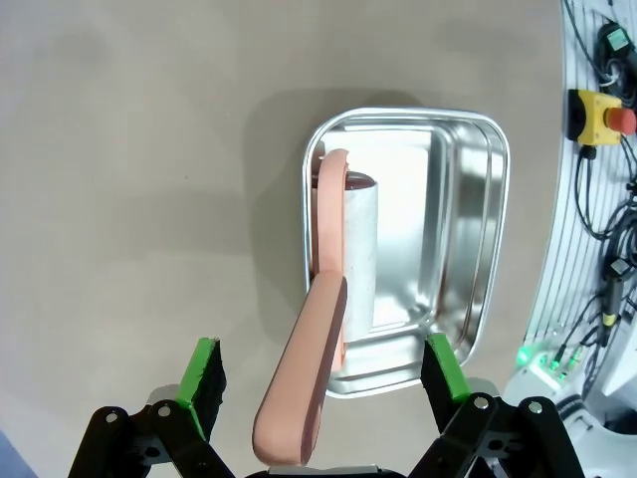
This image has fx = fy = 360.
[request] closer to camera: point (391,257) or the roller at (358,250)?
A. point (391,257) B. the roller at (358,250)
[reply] B
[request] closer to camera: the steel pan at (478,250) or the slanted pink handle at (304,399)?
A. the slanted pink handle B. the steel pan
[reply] A
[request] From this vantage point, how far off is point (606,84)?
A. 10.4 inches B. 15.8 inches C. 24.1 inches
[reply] B
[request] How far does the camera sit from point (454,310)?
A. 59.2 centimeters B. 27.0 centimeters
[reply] B
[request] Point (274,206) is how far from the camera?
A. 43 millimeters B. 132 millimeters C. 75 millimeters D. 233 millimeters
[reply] D
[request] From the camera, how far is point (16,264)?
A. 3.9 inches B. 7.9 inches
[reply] B
